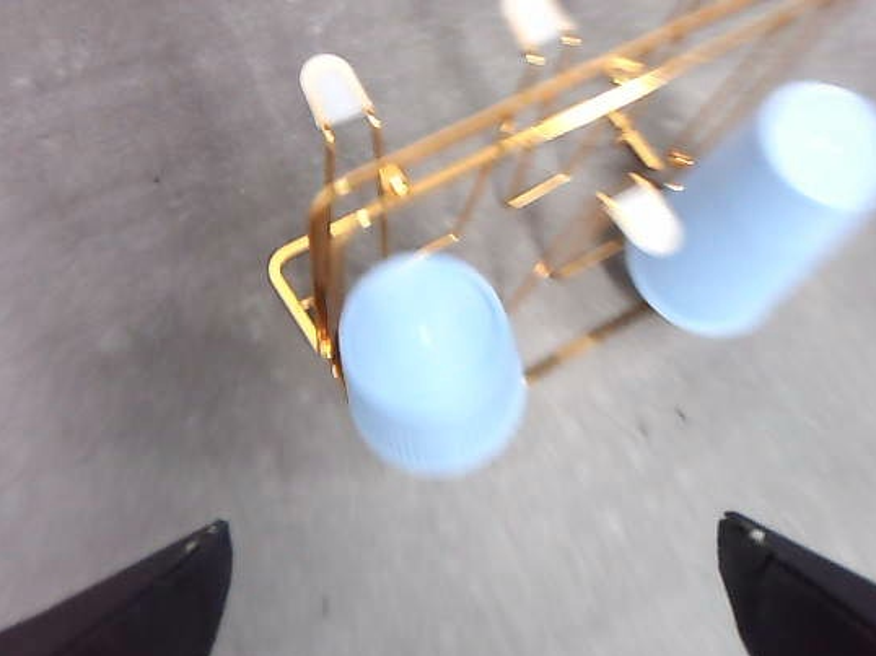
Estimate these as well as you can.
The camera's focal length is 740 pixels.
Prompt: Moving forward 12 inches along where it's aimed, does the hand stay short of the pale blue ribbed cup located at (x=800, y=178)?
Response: no

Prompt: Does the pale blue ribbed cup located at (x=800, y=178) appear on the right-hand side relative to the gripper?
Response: yes

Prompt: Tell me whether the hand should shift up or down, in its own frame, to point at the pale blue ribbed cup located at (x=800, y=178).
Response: up

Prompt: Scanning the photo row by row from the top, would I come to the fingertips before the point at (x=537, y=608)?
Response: yes

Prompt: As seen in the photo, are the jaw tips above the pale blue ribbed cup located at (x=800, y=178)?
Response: no

